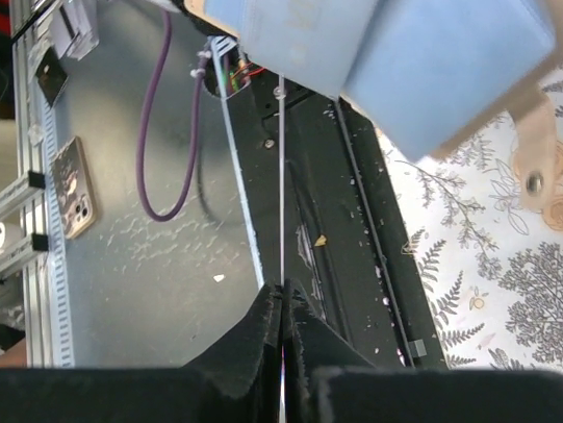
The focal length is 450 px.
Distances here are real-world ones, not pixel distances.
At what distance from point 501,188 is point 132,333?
44.5 centimetres

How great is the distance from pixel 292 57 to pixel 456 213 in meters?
0.215

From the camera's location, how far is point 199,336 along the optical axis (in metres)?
0.493

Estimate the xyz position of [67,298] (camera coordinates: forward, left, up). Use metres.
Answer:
(0.646, 0.310, -0.126)

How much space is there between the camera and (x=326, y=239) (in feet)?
1.398

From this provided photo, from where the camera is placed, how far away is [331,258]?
1.375 feet

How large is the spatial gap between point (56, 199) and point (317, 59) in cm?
59.7

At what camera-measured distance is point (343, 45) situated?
0.666 ft

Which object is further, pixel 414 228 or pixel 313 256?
pixel 313 256

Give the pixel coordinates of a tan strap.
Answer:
(537,147)

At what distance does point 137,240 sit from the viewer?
1.891ft

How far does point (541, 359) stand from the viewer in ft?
1.034

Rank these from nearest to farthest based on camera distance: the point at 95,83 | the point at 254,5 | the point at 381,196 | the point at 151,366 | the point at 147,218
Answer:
the point at 254,5 < the point at 381,196 < the point at 151,366 < the point at 147,218 < the point at 95,83

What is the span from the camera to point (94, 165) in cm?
65.8

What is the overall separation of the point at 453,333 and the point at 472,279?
0.046 metres

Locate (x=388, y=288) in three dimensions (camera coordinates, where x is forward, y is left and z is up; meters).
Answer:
(0.386, -0.093, -0.066)

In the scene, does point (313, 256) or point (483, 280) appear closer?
point (483, 280)

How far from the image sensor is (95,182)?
649mm
